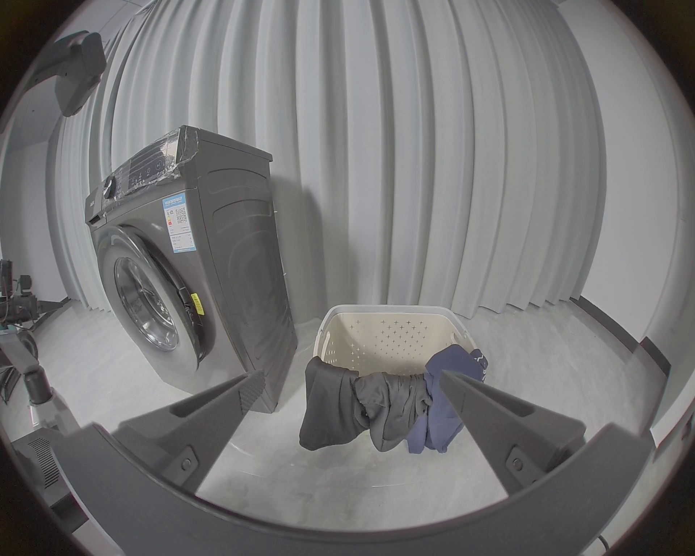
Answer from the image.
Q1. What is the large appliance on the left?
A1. a front-loading washing machine

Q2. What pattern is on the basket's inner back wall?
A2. small cross-shaped holes

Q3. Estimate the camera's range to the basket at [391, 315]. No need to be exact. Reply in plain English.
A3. That's 57 centimeters.

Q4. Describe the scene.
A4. A dark front-loading washing machine stands on a pale floor in front of a long grey curtain. To its right is a light-coloured laundry basket with dark and blue clothes draped over its front edge. Two dark gripper fingers reach in from the bottom of the view.

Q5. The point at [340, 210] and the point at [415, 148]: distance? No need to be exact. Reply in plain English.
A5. About 41 centimeters.

